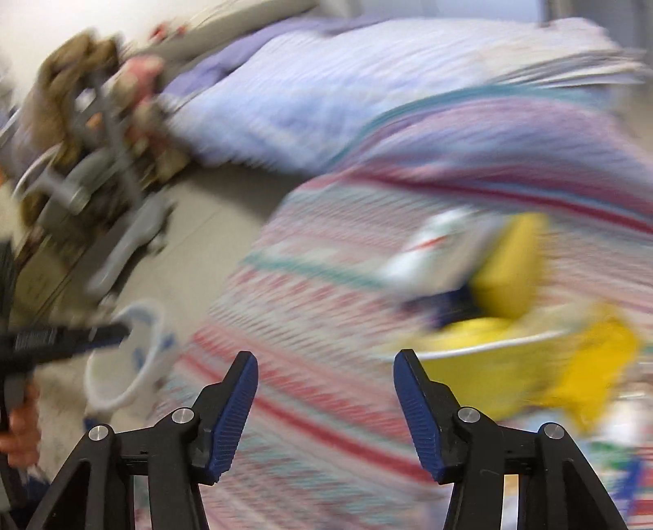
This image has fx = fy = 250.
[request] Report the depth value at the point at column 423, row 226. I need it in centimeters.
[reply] 30.5 cm.
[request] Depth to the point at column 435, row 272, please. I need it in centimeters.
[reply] 22.7 cm.
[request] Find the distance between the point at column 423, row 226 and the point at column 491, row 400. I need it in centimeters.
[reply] 20.7 cm.
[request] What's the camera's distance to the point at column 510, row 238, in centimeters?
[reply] 19.5 cm.
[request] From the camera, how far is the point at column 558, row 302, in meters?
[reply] 0.199 m.
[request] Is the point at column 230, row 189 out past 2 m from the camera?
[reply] Nope.
